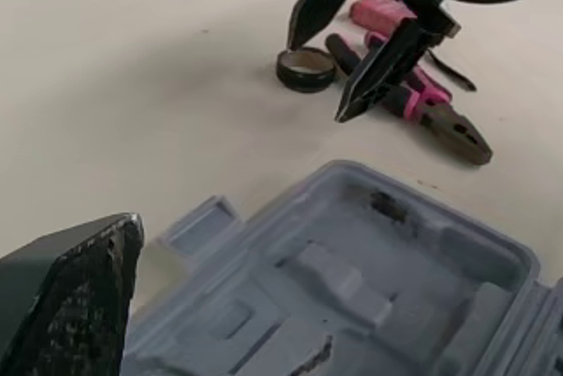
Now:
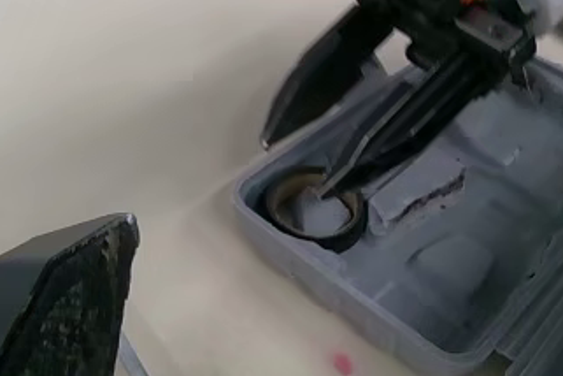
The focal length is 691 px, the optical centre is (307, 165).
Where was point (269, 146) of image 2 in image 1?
hidden
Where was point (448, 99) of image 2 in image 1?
moved
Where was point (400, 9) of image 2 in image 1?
moved
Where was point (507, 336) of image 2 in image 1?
out of view
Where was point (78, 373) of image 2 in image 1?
on the gripper
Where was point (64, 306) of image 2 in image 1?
on the gripper
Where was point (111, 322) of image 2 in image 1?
on the gripper
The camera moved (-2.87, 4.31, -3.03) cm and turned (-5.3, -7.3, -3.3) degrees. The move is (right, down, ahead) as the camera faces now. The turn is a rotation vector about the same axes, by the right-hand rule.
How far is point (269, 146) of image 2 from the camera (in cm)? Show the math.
Match in image 1: hidden, so can't triangulate
Depth ≈ 30.5 cm
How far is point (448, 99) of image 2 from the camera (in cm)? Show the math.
Match in image 1: it moved, so can't triangulate
Depth ≈ 26.5 cm
